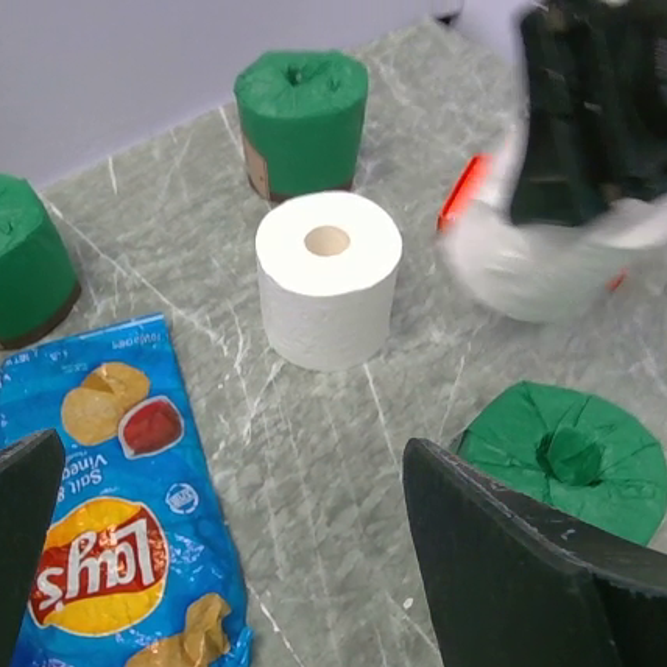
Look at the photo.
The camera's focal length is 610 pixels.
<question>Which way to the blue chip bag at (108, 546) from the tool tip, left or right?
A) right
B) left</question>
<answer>B</answer>
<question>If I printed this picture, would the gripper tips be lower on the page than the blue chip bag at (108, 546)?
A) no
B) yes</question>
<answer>A</answer>
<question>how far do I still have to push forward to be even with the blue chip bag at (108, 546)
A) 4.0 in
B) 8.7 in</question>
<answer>A</answer>
